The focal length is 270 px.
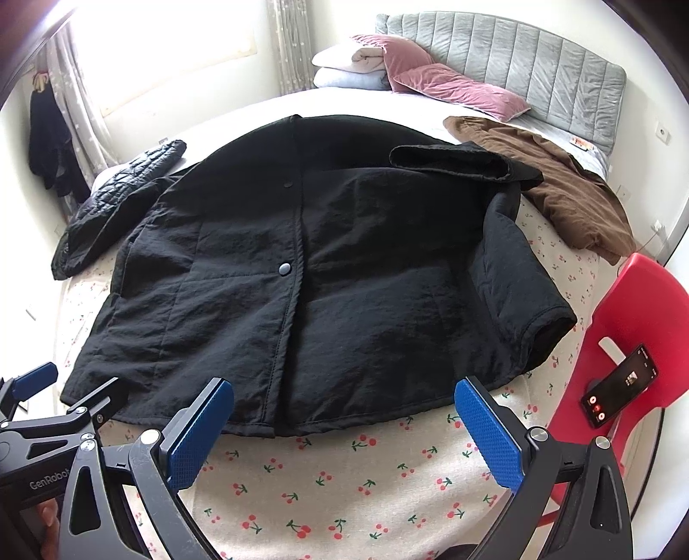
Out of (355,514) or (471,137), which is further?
(471,137)

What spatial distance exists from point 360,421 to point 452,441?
0.258 feet

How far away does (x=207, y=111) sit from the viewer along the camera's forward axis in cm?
167.4

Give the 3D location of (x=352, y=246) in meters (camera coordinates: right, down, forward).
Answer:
(0.009, -0.059, 0.288)

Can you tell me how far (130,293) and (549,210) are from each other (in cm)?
66.5

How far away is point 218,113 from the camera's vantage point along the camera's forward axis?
5.732 ft

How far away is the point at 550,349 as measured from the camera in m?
0.170

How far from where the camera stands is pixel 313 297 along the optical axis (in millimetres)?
254

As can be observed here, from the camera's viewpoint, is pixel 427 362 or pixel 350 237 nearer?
pixel 427 362

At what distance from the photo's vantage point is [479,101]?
0.883 m

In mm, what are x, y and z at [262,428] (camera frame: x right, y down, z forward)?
(-53, 82, 151)

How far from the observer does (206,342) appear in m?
0.227

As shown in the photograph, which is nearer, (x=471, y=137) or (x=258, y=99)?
(x=471, y=137)

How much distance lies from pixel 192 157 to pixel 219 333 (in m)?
0.742

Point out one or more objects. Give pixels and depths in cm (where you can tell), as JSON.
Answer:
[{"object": "brown garment", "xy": [550, 189], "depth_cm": 36.9}, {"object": "red chair", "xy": [637, 301]}, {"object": "phone", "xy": [620, 383]}]

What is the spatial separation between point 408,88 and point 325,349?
1.570 m

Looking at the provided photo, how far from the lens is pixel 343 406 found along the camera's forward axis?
0.175 m

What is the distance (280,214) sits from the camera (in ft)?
1.055
